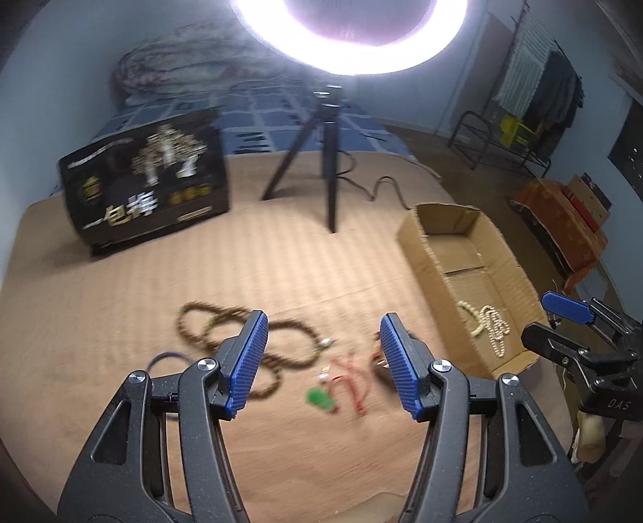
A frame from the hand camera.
point-to-point distance point (323, 287)–the green pendant at (319, 398) (inches): 5.2
point (458, 351) camera depth (inches): 9.3
shallow cardboard box position in the image: (418, 245)
the black tripod camera depth (inches): 12.7
viewer distance to point (162, 154) (inches): 9.5
